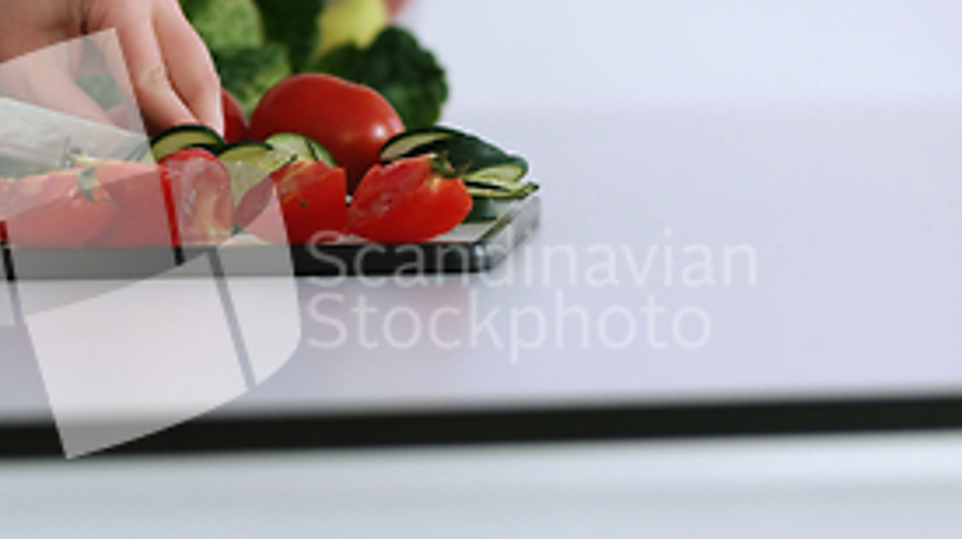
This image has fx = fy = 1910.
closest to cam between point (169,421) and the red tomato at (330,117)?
point (169,421)
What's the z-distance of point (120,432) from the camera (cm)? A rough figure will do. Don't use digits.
sixty-three centimetres
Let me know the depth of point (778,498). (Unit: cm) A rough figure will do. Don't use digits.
sixty-six centimetres
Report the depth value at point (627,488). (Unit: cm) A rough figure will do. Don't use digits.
sixty-six centimetres
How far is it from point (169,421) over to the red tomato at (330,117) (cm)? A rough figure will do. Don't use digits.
thirty-nine centimetres
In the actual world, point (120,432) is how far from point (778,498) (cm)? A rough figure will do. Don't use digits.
twenty-three centimetres
